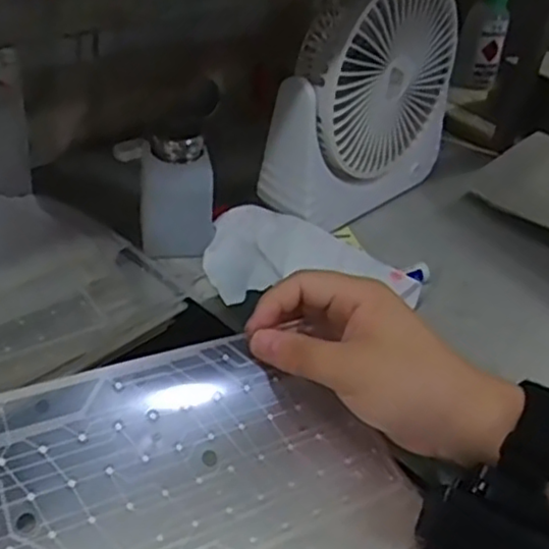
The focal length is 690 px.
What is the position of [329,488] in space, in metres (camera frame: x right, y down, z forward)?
(0.030, 0.115, 0.379)

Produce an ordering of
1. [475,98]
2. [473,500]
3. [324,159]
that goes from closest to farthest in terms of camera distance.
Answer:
[473,500] < [324,159] < [475,98]

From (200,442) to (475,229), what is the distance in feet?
1.197

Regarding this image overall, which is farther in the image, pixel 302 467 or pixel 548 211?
pixel 548 211

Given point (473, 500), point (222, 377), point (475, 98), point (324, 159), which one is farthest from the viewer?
point (475, 98)

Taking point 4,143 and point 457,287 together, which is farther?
point 457,287

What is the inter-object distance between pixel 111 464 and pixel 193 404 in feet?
0.173

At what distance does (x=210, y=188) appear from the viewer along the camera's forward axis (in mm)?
527

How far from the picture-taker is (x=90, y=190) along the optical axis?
617mm

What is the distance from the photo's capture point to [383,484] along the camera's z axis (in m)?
0.390

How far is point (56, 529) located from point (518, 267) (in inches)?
17.12

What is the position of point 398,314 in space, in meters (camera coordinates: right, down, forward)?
(0.068, 0.022, 0.381)

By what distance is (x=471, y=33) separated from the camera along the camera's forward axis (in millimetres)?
924

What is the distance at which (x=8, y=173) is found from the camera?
0.522 m

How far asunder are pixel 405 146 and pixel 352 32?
6.06 inches

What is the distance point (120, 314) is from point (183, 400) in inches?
5.02

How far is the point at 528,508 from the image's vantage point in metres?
0.350

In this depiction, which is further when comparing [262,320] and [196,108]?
[196,108]

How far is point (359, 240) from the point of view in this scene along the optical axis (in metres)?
0.608

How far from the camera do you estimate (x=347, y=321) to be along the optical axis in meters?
0.390

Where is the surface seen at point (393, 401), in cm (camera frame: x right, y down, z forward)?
(6.2, 6.7, 36.8)

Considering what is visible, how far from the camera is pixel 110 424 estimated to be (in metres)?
0.345

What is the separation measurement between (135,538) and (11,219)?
267 mm
